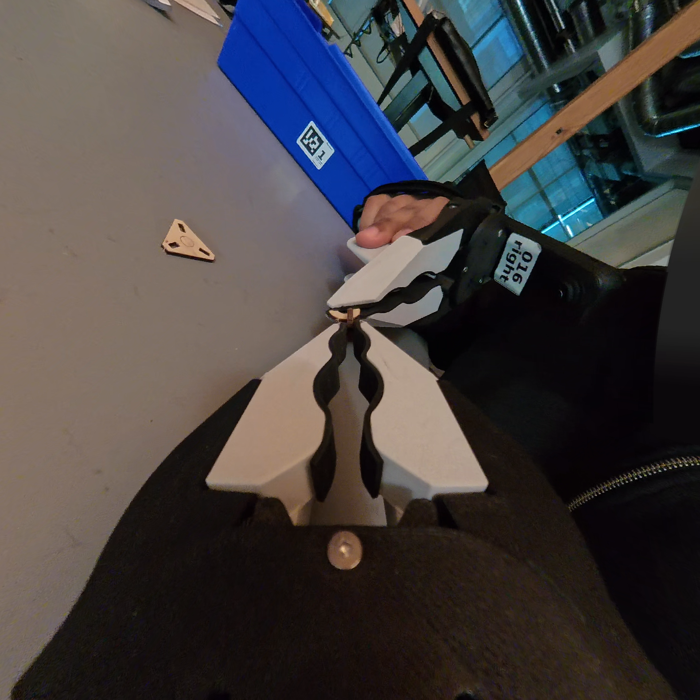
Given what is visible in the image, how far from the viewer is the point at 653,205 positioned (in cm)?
287.7

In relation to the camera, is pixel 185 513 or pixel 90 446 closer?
pixel 185 513

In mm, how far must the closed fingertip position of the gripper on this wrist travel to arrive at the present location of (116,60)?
256

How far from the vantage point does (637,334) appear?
22.5cm

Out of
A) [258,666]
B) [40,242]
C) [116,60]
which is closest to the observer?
[258,666]

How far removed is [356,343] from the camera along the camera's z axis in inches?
5.08

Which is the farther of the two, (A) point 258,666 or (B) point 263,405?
(B) point 263,405

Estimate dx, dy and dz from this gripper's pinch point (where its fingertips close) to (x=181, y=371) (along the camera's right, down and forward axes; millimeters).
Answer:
(-77, 24, -19)

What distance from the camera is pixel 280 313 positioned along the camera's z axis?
0.21m

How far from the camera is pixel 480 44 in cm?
474.2

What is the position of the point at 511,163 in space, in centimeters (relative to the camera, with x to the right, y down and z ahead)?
(126.9, -146.1, 230.6)

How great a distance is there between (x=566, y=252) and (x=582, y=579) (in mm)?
206

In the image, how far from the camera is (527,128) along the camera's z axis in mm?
4765

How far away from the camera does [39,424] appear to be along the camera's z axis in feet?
0.30

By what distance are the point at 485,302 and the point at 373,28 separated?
6057 millimetres

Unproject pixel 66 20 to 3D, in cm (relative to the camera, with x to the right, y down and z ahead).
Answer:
(-18.1, -21.0, 18.7)

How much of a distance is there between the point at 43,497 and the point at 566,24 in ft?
20.05

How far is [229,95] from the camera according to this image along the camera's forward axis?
0.32 meters

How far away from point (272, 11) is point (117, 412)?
404 mm

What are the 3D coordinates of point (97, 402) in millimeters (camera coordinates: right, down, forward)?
(-91, 19, 106)

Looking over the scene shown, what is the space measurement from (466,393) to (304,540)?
0.894 ft

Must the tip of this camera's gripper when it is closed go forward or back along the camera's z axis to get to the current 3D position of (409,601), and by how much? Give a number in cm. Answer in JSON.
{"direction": "back", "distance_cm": 10.8}

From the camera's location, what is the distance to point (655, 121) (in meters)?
2.75

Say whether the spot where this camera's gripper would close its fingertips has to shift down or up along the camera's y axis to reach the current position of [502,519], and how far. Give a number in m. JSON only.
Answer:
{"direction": "down", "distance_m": 0.048}

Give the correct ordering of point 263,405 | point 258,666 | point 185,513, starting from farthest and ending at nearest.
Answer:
point 263,405
point 185,513
point 258,666

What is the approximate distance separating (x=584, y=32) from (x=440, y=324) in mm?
5452

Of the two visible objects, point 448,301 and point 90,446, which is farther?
point 448,301
